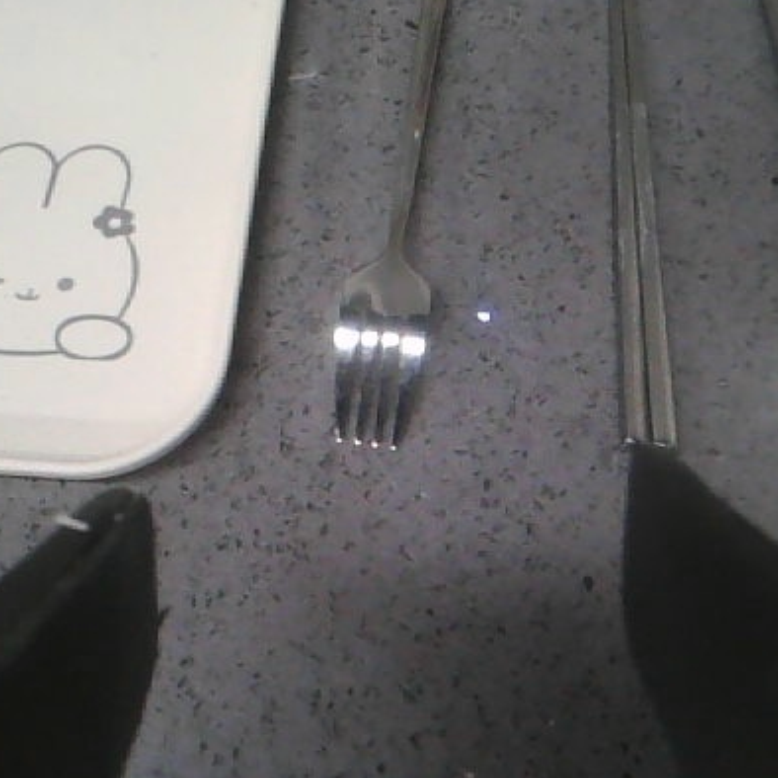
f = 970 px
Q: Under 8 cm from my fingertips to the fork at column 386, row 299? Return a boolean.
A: False
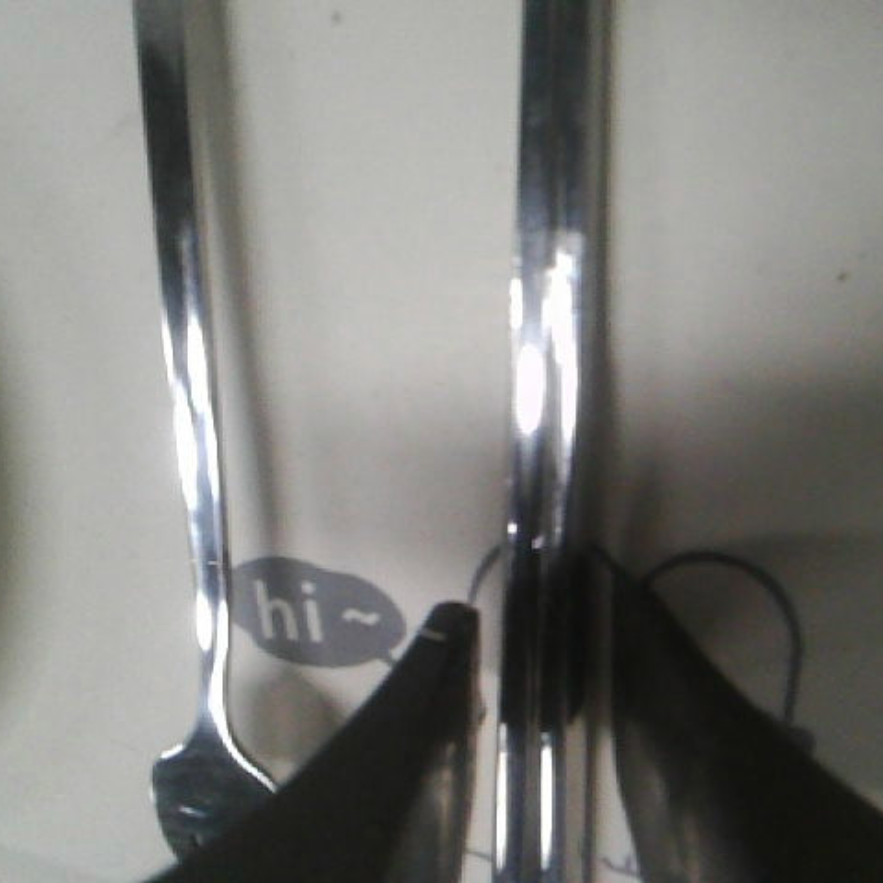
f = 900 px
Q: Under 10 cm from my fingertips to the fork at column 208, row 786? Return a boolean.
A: True
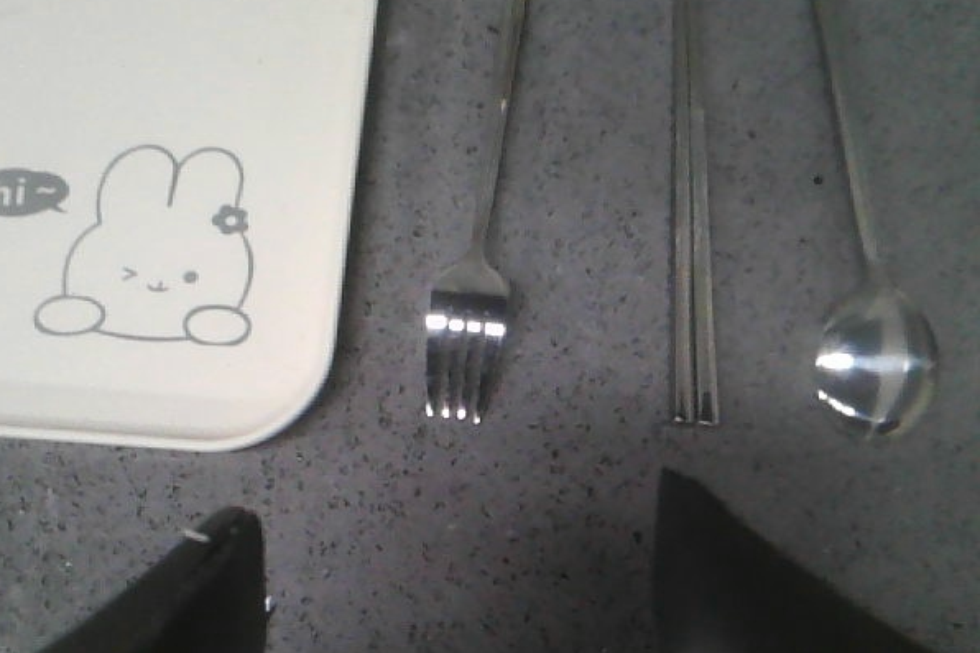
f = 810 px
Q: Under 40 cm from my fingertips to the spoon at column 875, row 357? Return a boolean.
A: True
